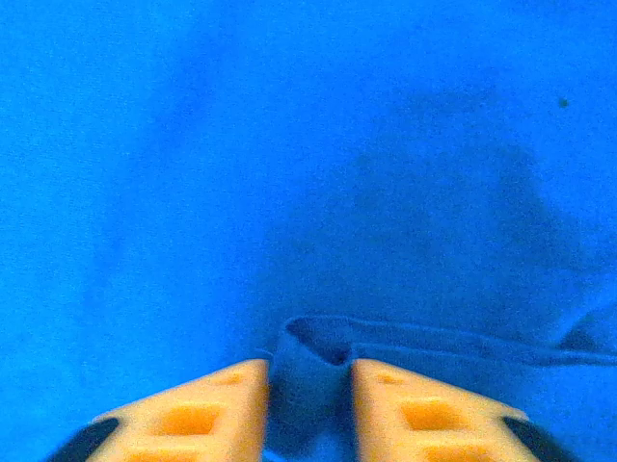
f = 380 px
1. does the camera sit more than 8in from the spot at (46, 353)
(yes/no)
No.
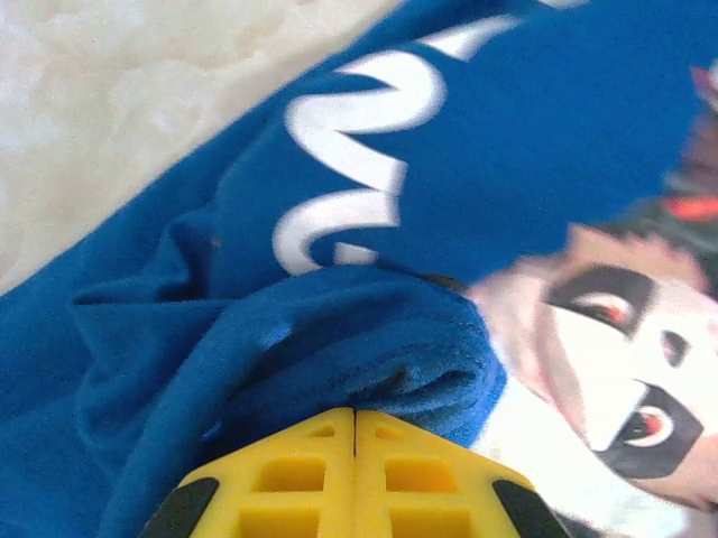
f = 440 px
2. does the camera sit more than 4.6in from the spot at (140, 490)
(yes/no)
No.
